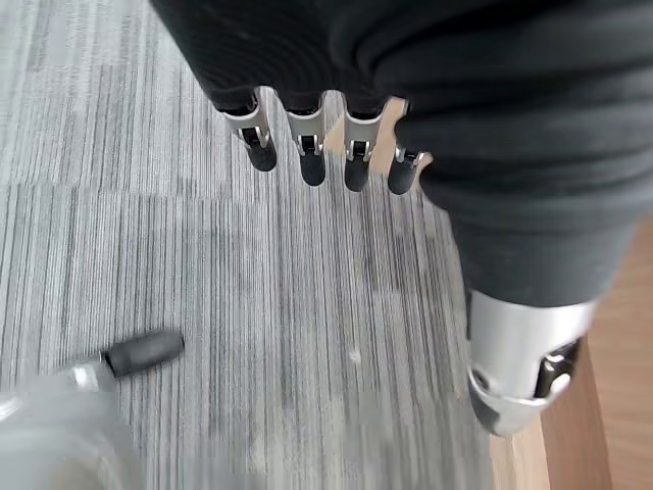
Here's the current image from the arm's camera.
Compared with pixel (81,84), is pixel (530,364) farther from the camera?
Nope
Please report the distance between the lens and pixel (72,287). Answer in millimetres. Number only.
515
Quick one: depth of pixel (176,331)? Answer in millimetres. Number only.
552
How far does pixel (178,453) lie from the point of view of this shot? Answer in millimetres. Number only.
526
How far away does pixel (106,224) sit from the point where this was shot? Answer in millimetres. Number only.
553
Give me the depth of pixel (457,458). Answer in millimetres. Number only.
721
